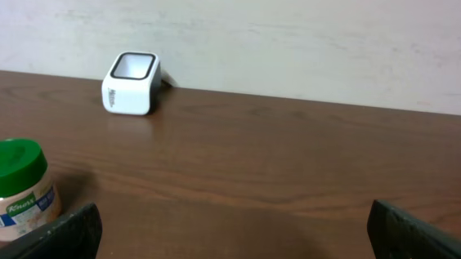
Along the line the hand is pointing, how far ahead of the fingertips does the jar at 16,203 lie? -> 11.3 centimeters forward.
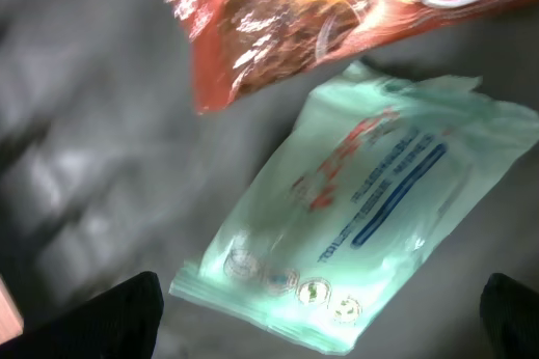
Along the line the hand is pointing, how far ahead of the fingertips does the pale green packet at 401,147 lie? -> 3.9 centimeters forward.
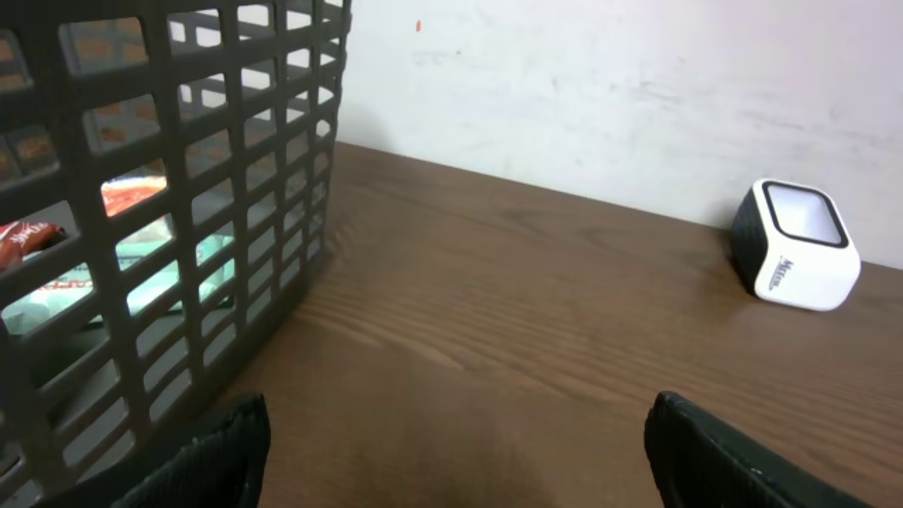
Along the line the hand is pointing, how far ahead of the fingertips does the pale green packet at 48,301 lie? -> 14.7 centimeters forward.
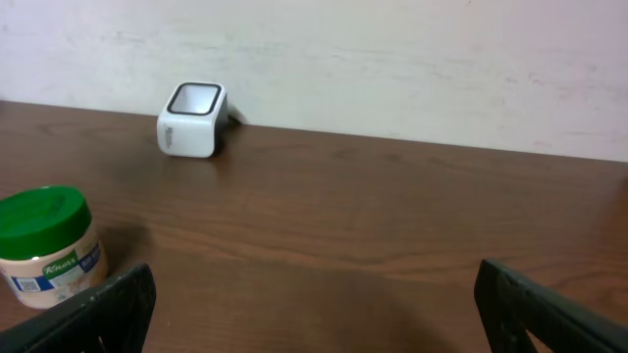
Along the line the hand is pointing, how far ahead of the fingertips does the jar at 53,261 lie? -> 11.3 centimeters forward.
